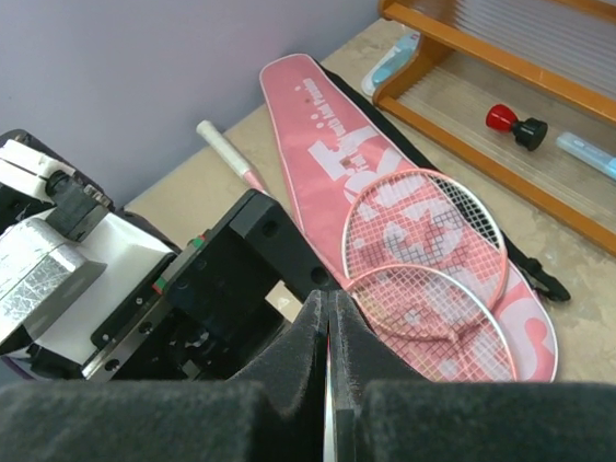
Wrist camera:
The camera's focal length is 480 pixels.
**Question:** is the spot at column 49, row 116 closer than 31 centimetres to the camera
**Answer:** No

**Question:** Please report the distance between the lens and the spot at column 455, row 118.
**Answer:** Its depth is about 70.8 centimetres.

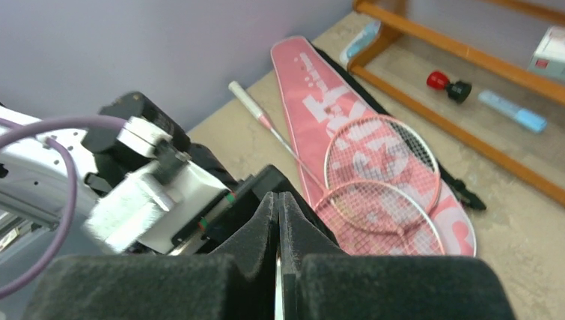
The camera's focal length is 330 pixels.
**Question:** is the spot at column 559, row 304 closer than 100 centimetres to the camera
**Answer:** Yes

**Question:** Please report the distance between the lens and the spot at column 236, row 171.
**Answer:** Its depth is about 72.2 centimetres.

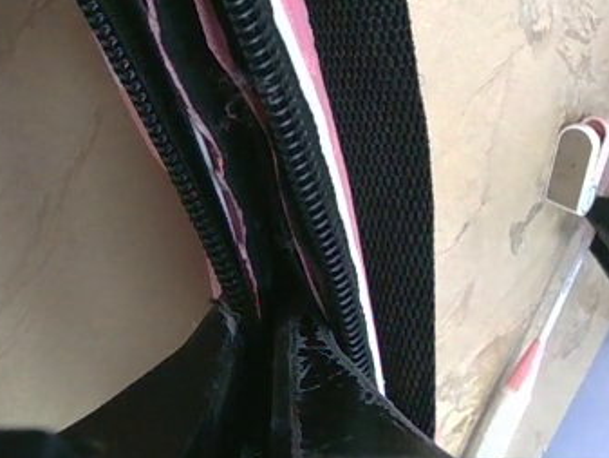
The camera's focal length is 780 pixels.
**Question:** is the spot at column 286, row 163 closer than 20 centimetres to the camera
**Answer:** Yes

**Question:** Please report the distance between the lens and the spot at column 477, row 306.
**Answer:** Its depth is about 54.0 centimetres.

